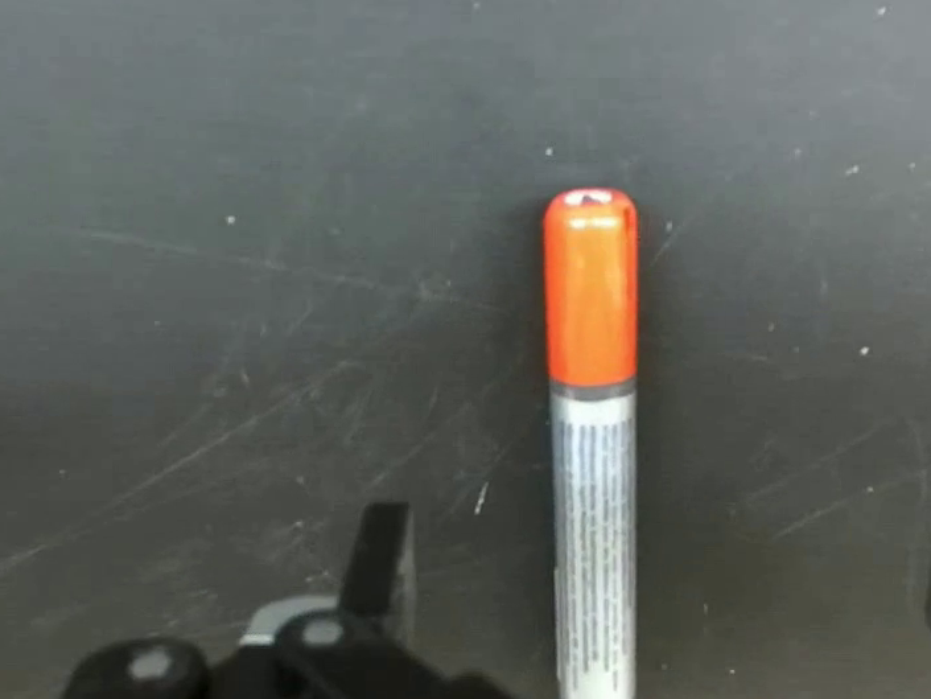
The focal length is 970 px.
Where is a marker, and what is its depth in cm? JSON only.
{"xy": [589, 217], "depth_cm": 18.2}
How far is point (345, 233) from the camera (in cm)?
19.8
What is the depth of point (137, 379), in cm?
21.1
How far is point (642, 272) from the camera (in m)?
0.203
